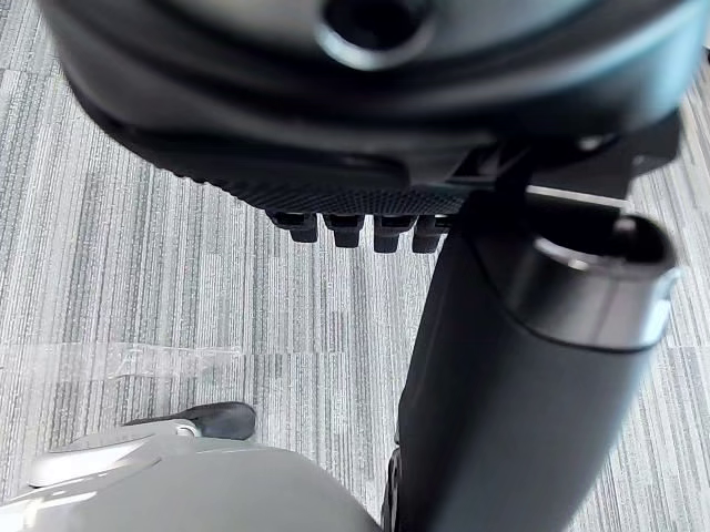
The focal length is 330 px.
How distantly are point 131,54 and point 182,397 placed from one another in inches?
23.20

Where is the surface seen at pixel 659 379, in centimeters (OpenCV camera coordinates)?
(80.3, 26.8, 90.6)

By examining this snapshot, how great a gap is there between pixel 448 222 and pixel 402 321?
592 mm

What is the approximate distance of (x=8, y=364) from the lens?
0.46 meters

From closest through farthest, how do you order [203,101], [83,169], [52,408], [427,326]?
[203,101] < [427,326] < [52,408] < [83,169]

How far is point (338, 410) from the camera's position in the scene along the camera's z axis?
60.0cm

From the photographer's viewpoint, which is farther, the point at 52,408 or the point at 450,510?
the point at 52,408

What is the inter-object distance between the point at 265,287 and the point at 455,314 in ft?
1.91

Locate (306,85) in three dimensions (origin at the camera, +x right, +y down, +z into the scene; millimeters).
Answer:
(-9, -27, 46)

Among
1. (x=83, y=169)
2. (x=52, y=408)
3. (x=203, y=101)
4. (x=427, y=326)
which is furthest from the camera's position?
(x=83, y=169)

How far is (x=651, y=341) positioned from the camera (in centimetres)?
4.6

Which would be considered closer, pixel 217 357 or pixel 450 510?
pixel 450 510

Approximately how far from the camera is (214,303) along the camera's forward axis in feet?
1.86

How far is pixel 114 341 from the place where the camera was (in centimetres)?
51.3

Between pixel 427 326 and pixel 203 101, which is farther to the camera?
pixel 427 326

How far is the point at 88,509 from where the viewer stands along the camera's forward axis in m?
0.18

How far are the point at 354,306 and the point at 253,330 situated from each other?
0.19 m

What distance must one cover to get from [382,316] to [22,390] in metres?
0.57

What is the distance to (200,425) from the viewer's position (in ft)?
1.59

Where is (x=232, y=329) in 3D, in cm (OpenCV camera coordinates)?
(-23.5, 8.1, 56.9)

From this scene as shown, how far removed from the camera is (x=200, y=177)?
2.37 inches

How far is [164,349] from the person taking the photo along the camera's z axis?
1.740ft

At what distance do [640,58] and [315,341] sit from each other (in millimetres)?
600
